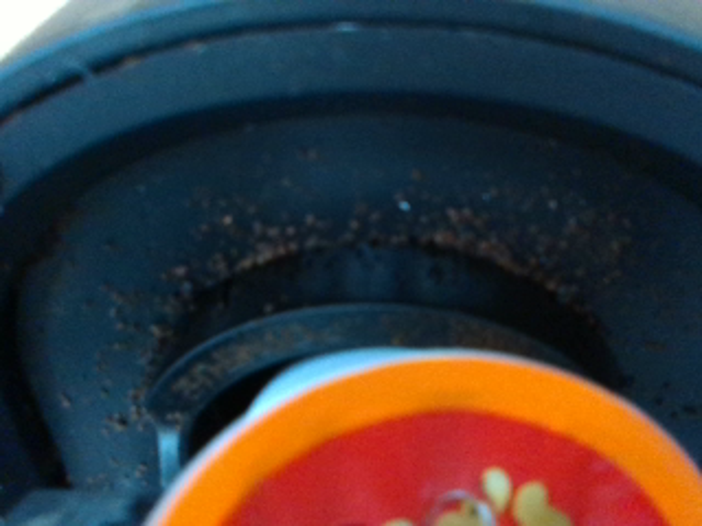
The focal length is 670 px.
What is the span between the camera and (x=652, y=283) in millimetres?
70

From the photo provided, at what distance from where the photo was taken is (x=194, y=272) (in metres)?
0.073

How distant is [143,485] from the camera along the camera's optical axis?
4.01 inches

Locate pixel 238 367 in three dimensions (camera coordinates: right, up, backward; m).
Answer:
(-0.013, -0.011, -0.070)

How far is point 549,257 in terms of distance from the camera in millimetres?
69

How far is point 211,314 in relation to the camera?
72 millimetres

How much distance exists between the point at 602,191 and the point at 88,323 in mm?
58

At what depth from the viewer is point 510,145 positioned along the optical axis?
6.0cm

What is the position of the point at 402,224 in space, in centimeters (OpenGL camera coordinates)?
(0.4, 0.4, -6.7)

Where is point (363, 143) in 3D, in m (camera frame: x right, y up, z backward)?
(0.000, 0.011, -0.061)

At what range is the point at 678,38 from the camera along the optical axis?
0.047 m

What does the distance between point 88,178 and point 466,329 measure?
38 millimetres

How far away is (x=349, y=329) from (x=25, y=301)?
1.50 inches

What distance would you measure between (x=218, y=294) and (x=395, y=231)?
0.021 meters

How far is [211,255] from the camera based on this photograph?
7.1cm

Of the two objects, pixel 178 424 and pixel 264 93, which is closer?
pixel 264 93

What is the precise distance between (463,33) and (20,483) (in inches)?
3.36

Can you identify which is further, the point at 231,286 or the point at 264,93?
the point at 231,286

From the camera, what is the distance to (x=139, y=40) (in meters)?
0.049
